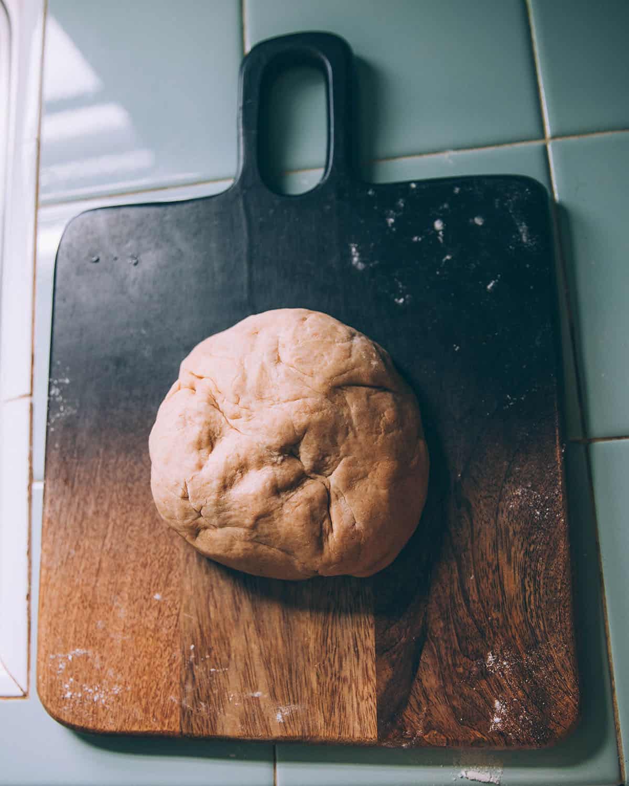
Prompt: Determine whether the kneaded dough is wider than 2.2 in. Reply YES or NO.
Response: YES

Prompt: What is the distance between the camera and the cutting board handle?
Response: About 18.0 in.

Prompt: Can you tell how far the kneaded dough is from the camera?
Response: Roughly 15.8 in.

Prompt: How far should the jaws open to grab the cutting board handle?
Response: Around 2.4 in, I'd say.

